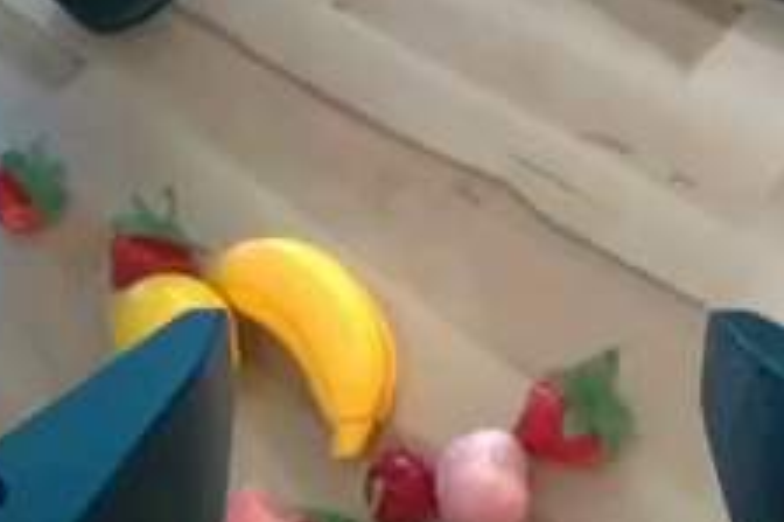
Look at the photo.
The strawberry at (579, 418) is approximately 3.5 centimeters in width.
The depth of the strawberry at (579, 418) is 35.3 centimeters.
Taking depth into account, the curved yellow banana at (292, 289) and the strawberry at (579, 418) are 11.6 centimeters apart.
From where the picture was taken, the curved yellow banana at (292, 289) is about 41.2 centimeters away.
